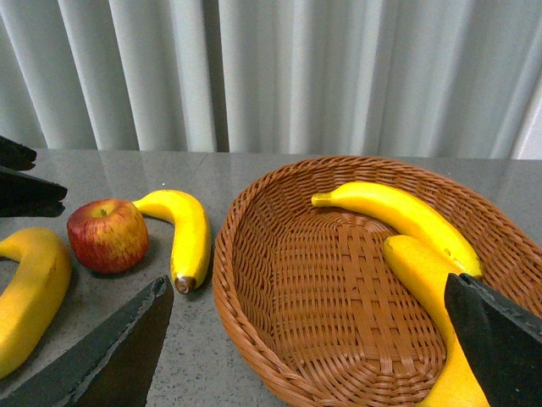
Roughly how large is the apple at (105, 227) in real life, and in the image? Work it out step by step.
True size ≈ 7.6 cm
Edge pixels: (97, 201), (120, 272)
Size in pixels = √((120 − 97)² + (272 − 201)²) = 75 px
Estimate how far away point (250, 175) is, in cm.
54.7
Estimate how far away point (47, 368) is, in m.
0.063
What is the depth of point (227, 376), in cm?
24.4
